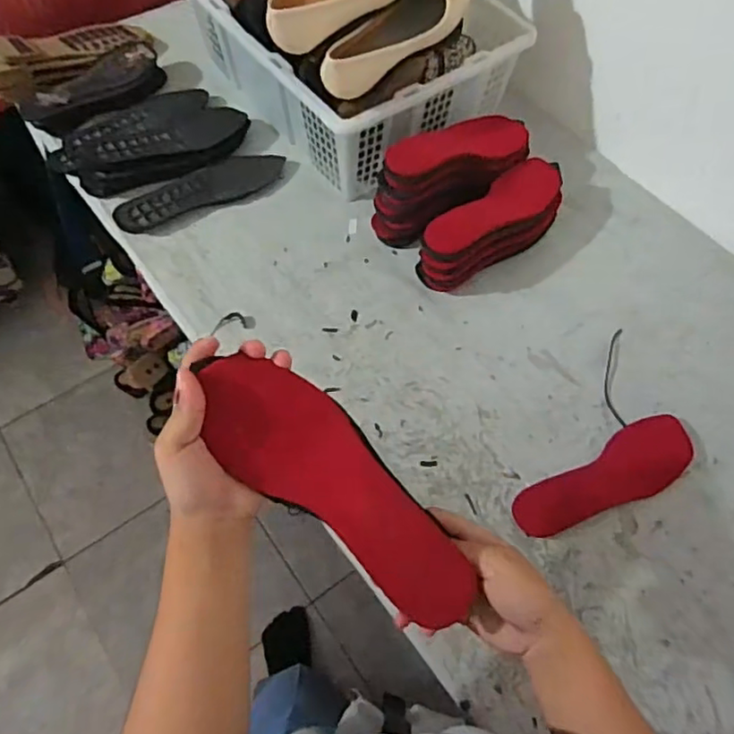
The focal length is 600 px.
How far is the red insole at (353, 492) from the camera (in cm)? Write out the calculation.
Opposite edges: (192, 366), (479, 595)
Physical span ≈ 24.7 cm
Span in pixels = √((479 - 192)² + (595 - 366)²) = 367 px
Distance = focal length × physical span / span in pixels = 600 × 24.7 / 367 = 40.4 cm
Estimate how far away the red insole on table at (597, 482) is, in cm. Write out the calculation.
Opposite edges: (522, 531), (687, 432)
Physical span ≈ 21.7 cm
Span in pixels = √((687 - 522)² + (531 - 432)²) = 192 px
Distance = focal length × physical span / span in pixels = 600 × 21.7 / 192 = 67.8 cm
